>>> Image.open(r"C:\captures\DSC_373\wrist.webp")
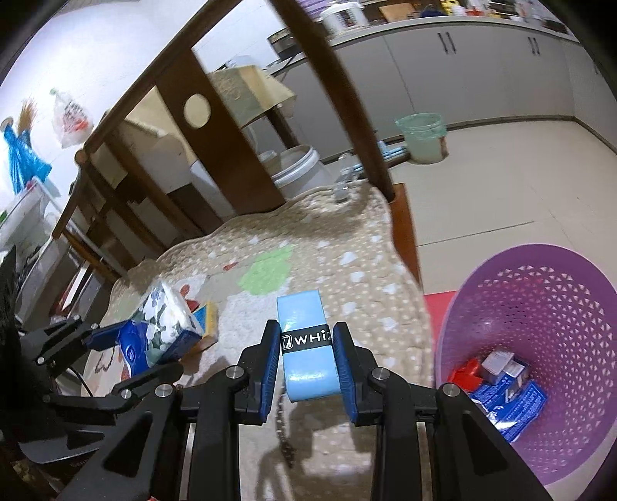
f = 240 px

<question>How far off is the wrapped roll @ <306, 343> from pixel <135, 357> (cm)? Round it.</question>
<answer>12</answer>
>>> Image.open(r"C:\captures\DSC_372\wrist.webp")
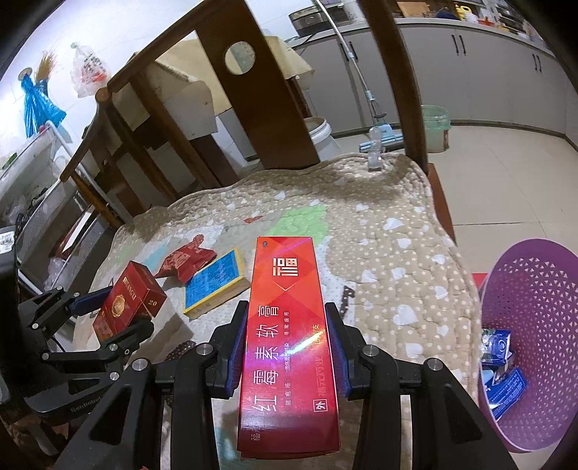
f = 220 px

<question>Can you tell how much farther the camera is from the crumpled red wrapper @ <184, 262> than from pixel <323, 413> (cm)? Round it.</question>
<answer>19</answer>
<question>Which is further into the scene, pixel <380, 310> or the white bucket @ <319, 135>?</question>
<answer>white bucket @ <319, 135></answer>
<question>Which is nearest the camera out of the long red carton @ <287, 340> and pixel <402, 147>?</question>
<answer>long red carton @ <287, 340></answer>
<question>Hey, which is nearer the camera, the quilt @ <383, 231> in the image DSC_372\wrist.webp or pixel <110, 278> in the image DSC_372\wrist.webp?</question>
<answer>quilt @ <383, 231> in the image DSC_372\wrist.webp</answer>
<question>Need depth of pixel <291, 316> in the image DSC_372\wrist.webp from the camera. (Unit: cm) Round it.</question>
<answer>11</answer>
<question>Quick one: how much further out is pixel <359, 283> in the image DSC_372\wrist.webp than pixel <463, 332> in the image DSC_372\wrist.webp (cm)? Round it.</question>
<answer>7</answer>
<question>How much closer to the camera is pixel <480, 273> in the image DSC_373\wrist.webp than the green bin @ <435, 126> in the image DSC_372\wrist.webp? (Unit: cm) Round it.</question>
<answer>61</answer>
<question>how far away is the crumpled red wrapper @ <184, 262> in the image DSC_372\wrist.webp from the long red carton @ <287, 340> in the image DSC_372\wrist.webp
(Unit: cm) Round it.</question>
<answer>21</answer>
